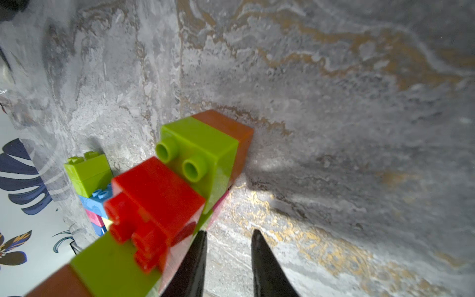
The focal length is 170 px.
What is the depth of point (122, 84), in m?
0.141
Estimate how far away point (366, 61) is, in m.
0.063
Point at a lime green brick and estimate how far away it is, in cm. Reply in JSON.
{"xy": [197, 151], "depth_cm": 6.7}
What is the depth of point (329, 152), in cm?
7.9
